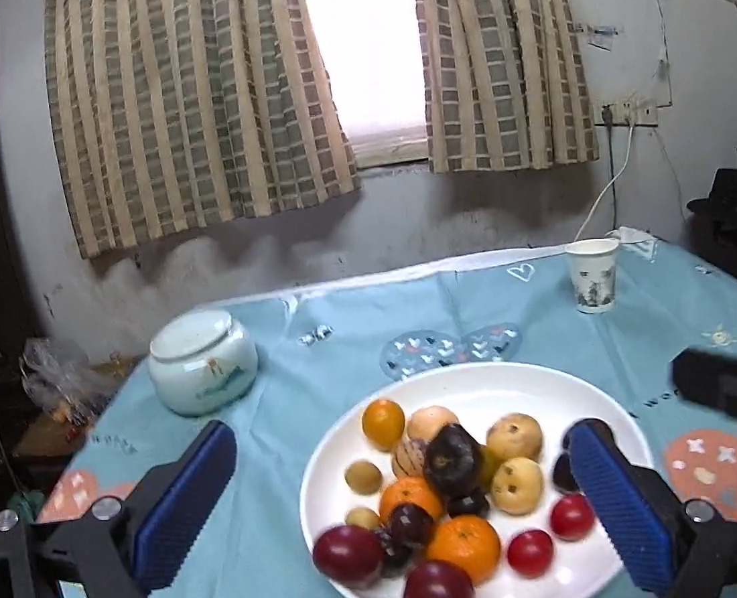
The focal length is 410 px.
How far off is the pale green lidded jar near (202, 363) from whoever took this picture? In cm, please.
I'd say 41.4 cm.
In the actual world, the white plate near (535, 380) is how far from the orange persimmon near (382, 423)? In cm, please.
Looks like 14.2 cm.
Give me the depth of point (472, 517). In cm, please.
21.9 cm.
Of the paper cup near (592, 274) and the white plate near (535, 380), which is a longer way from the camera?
The paper cup lies farther out.
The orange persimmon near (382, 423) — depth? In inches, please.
Looks like 12.8 in.
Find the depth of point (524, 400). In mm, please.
Close to 342 mm.
